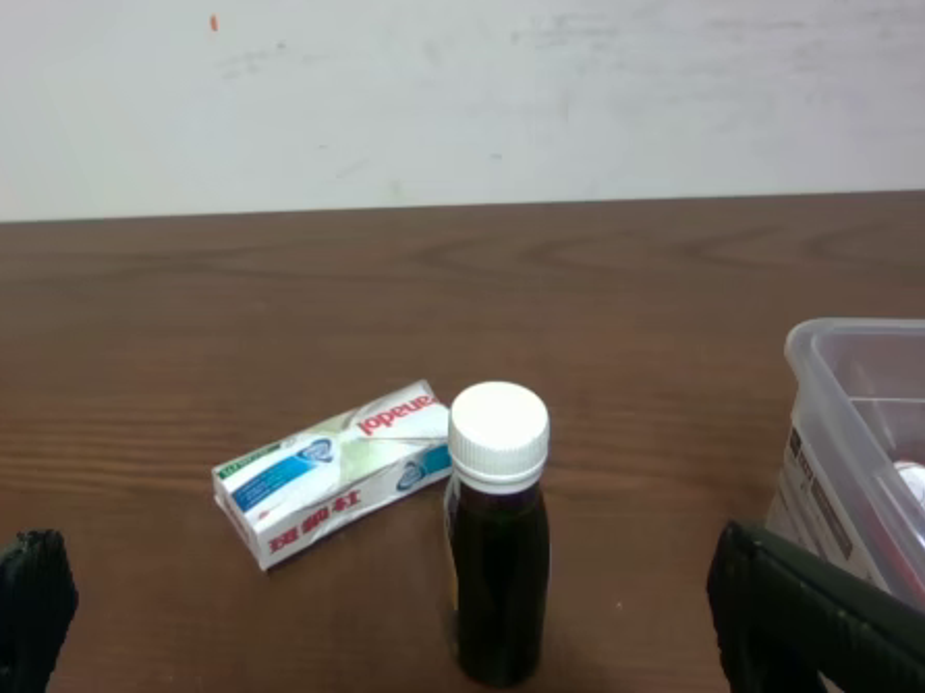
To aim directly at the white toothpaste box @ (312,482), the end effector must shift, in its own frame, down.
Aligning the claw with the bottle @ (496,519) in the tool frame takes 3.7 cm right and 6.8 cm down.
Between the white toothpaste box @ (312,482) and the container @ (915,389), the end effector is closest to the white toothpaste box.
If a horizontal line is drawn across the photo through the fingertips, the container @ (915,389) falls above it.
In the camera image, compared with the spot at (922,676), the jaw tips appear higher.
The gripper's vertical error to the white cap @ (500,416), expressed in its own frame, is 3.9 cm down.
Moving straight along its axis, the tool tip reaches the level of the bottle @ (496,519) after 8.2 cm.
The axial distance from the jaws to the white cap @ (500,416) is 9.4 cm.
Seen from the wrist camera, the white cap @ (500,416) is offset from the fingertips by 3.7 cm right.
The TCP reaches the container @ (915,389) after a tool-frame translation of 20.3 cm right, 6.1 cm down and 14.3 cm forward.
